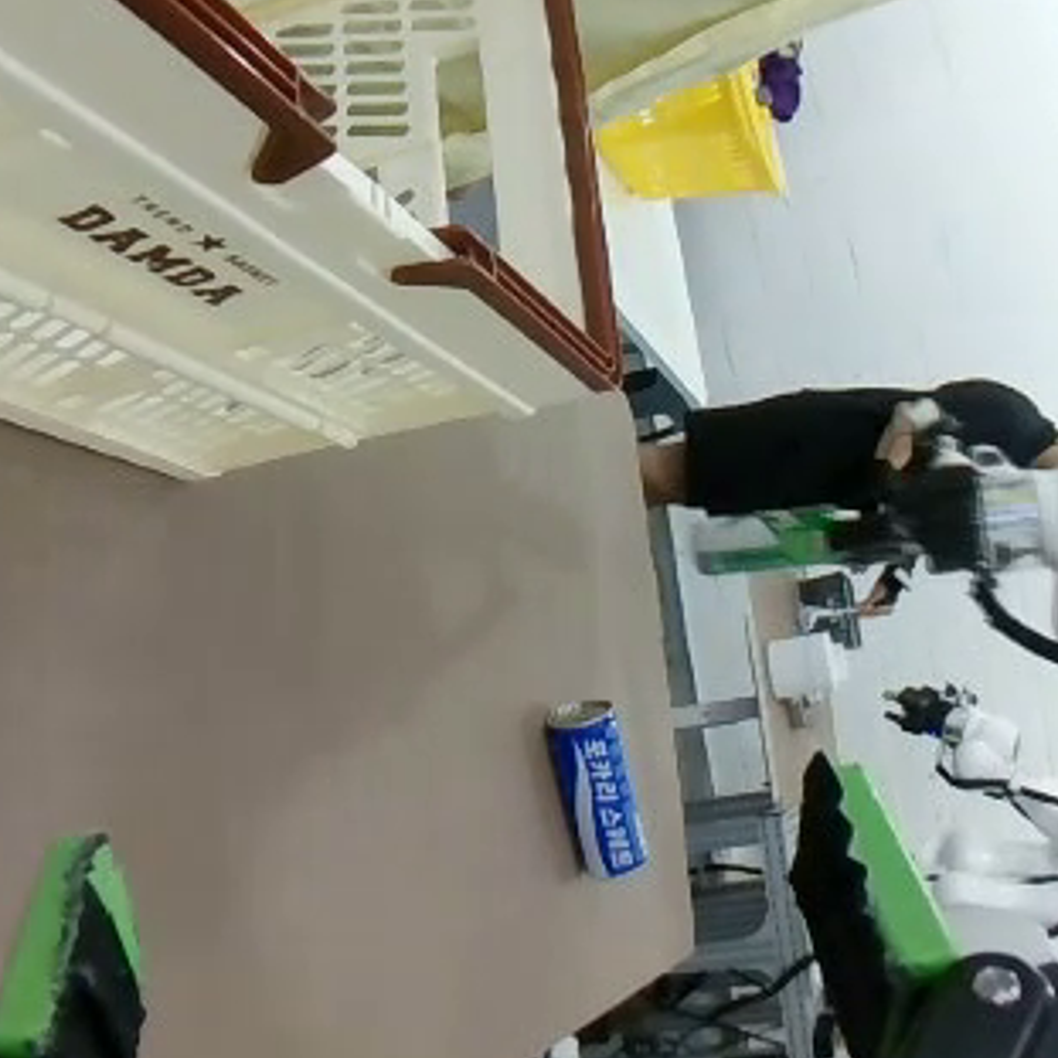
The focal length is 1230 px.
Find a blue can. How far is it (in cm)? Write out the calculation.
Pixel: (580, 729)
Edge pixels: (575, 706), (617, 874)
Size in the image = √((617 - 575)² + (874 - 706)²) = 173 px
Physical size ≈ 13.7 cm
Distance from the camera = focal length × physical size / size in the image = 1230 × 13.7 / 173 = 97.4 cm
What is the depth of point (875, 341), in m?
4.58
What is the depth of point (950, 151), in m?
4.52
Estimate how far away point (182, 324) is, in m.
0.38
